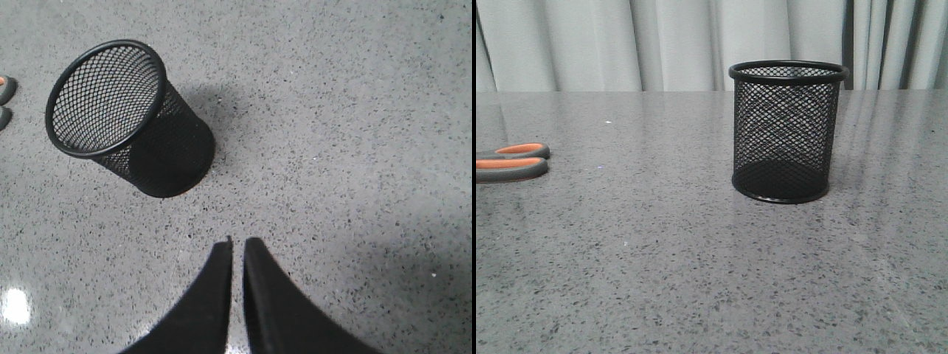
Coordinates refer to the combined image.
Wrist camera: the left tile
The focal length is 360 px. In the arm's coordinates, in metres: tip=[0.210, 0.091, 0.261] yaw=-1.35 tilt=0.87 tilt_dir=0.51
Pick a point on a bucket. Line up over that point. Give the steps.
Bucket: pixel (126, 122)
Where the gripper would land: (313, 308)
Offset right in the picture ~ -0.135 m
Offset up in the picture ~ 0.155 m
Picture right, in the arm's axes = (cos(yaw), sin(yaw)) = (cos(-1.35), sin(-1.35)) = (0.219, -0.976)
Picture up, in the arm's axes = (-sin(yaw), cos(yaw)) = (0.976, 0.219)
Move = offset right * picture right + offset up * picture up = -0.135 * (0.219, -0.976) + 0.155 * (0.976, 0.219) = (0.122, 0.166) m
Goal = tip + move = (0.210, 0.091) + (0.122, 0.166) = (0.332, 0.257) m
Length of the move = sqrt(0.122**2 + 0.166**2) = 0.206 m
Already lined up (within 0.02 m)? 0.206 >= 0.02, so no
